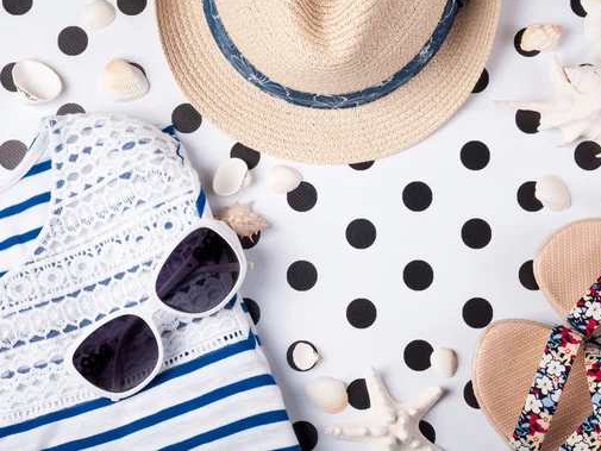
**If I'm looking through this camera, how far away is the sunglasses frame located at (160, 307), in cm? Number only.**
70.1

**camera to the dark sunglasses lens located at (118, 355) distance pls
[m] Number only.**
0.706

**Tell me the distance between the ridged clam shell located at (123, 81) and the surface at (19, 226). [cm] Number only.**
12.3

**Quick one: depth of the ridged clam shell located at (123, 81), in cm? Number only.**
74.3

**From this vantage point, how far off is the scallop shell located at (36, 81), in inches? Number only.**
29.6

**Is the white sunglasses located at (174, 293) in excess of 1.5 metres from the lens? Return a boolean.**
false

